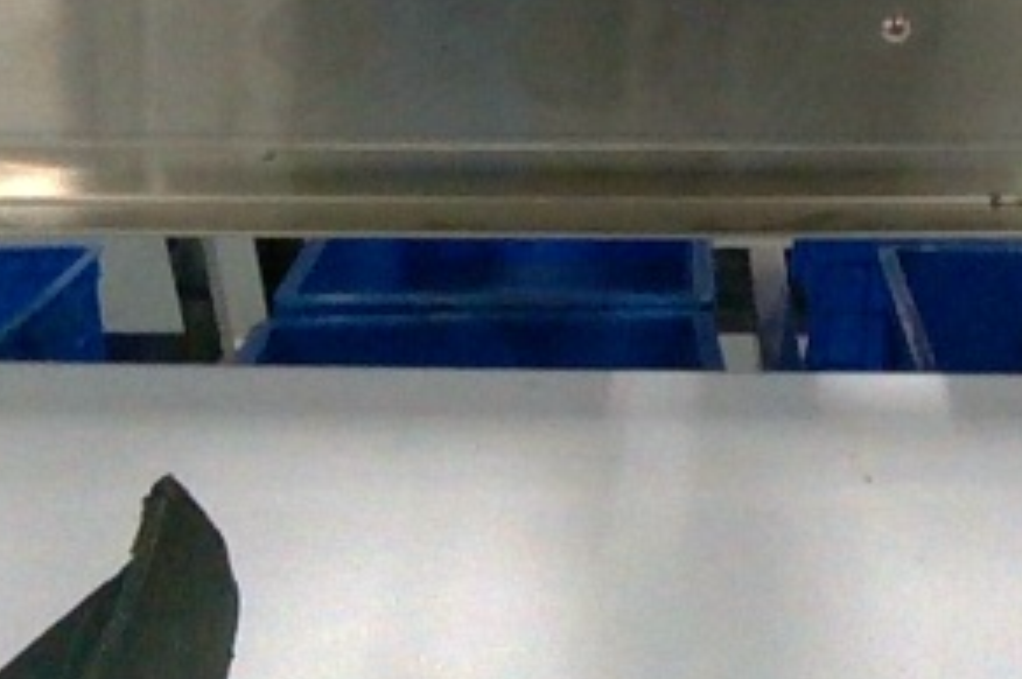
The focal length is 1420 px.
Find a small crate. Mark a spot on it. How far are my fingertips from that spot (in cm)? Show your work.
Where the fingertips would meet: at (827, 562), depth ≈ 10.0 cm
Small crate: at (428, 337), depth ≈ 109.0 cm
Ahead = object depth - fingertip depth = 109.0 - 10.0 = 99.0 cm
Right of the fingertips ≈ -22.0 cm
Down from the fingertips ≈ 5.1 cm
Total distance = √(ahead² + right² + down²) = √(99.0² + (-22.0)² + 5.1²) = 101.5 cm
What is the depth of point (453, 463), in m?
0.50
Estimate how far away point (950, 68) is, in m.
0.45
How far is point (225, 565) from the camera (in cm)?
9.9
